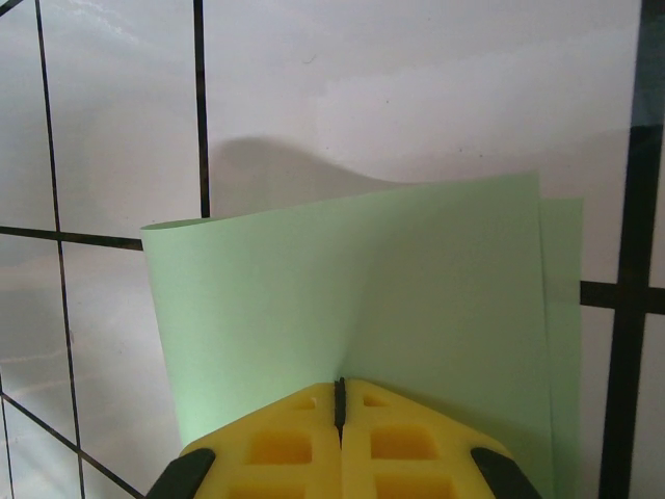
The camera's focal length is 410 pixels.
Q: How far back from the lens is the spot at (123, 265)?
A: About 5.8 inches
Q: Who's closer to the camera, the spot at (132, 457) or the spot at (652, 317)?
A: The spot at (652, 317)
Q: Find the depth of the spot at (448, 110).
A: About 2.9 inches
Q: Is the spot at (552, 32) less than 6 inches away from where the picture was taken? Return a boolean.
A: True
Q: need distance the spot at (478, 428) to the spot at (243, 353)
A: About 2.1 inches
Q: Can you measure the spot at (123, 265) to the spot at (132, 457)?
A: About 3.0 inches
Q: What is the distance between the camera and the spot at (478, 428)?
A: About 3.0 inches
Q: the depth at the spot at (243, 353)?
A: About 3.9 inches
